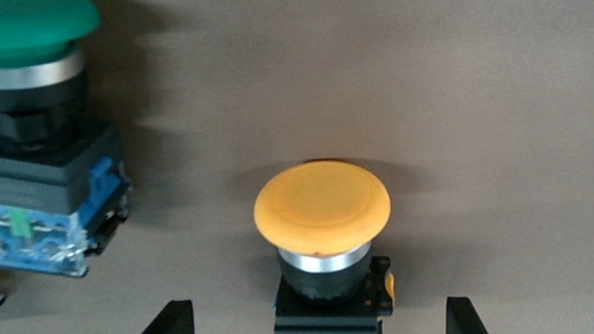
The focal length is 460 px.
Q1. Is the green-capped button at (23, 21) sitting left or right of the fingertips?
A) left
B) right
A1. A)

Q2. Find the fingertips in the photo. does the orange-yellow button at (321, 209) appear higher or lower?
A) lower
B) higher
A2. B)

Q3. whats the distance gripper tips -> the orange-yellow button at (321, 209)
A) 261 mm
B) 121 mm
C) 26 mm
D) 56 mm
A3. D)

